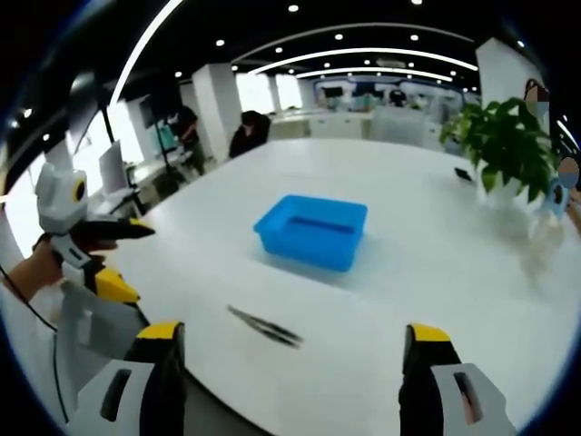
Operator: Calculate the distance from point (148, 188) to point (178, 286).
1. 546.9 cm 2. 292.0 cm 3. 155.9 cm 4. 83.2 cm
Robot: 2. 292.0 cm
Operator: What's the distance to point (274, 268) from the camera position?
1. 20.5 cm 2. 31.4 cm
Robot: 2. 31.4 cm
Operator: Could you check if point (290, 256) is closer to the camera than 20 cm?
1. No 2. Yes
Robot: 1. No
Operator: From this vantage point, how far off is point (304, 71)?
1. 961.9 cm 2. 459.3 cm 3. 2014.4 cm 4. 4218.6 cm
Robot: 2. 459.3 cm
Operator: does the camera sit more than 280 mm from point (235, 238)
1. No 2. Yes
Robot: 2. Yes
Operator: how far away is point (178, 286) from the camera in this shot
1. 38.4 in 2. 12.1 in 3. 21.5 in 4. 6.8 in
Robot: 2. 12.1 in
